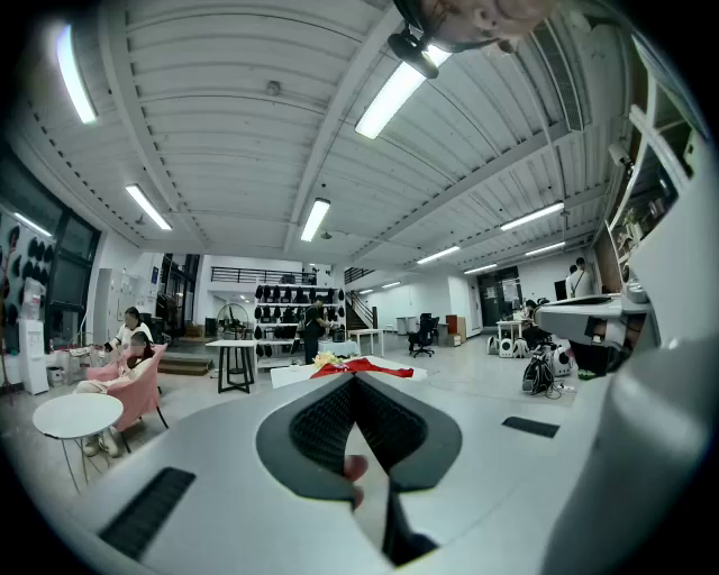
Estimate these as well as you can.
**Is the thin red strip seen at <365, 366> more in the foreground than the point at <297, 307>? (Y/N)**
Y.

**Is the point at <301, 202> more in the foreground than the point at <509, 254>? (Y/N)**
Y.

**Is the point at <311, 326> more in the foreground than the point at <251, 200>? (Y/N)**
N.

**Depth to the point at <215, 197>, please.**
About 1.93 m.

**Find the depth of the point at <210, 199>.**
About 1.95 m.

**what's the real distance the thin red strip seen at <365, 366> to the point at <311, 326>**
About 2.13 m.

